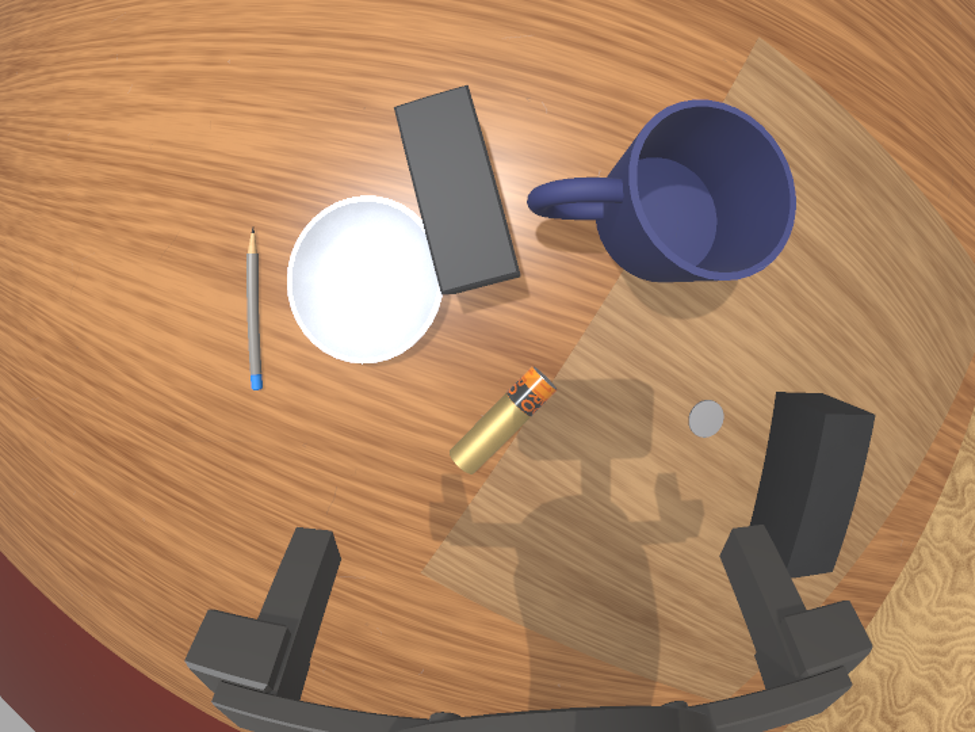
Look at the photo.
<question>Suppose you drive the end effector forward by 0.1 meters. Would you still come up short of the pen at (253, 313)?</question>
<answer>Yes</answer>
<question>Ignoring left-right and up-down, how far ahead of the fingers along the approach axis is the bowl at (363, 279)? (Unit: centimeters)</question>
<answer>Close to 16.0 centimeters.</answer>
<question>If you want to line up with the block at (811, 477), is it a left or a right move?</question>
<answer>Pretty sure it's right.</answer>
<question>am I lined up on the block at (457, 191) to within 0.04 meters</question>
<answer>No</answer>
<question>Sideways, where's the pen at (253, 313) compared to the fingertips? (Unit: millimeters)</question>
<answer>Around 155 millimeters to the left.</answer>
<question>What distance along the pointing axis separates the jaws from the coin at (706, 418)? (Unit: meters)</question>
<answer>0.130 meters or so.</answer>
